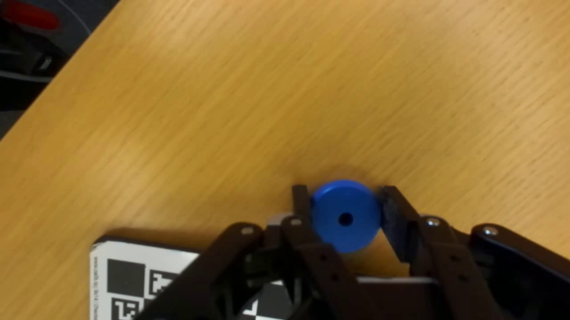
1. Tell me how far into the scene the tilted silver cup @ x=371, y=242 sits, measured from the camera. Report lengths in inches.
Not in view
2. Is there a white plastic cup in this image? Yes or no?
No
3. For this image, determine the depth of the spot at x=124, y=234. Report lengths in inches.
Approximately 6.8 in
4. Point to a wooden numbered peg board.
Wooden numbered peg board not found
5. How far is the table @ x=200, y=111 from where the picture was taken? Report lengths in inches.
Approximately 6.3 in
6. Find a blue token. Give the pixel, then the depth in inches.
x=345, y=222, 6.5 in
